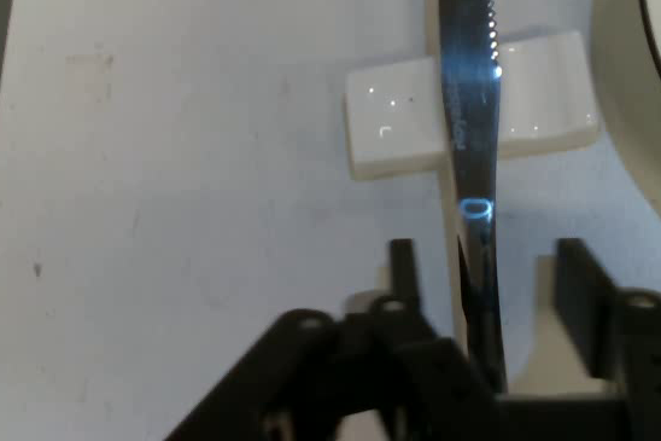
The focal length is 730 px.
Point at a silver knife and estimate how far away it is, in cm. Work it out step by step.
Location: (471, 71)
Opposite edges: (448, 126), (497, 125)
Apparent size = sqrt((497 - 448)^2 + (126 - 125)^2) = 49 px
True size: about 1.5 cm
Depth = focal length * true size / apparent size = 730 * 1.5 / 49 = 22.3 cm
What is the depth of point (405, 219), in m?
0.232
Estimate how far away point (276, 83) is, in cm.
25.3
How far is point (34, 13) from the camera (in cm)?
28.3
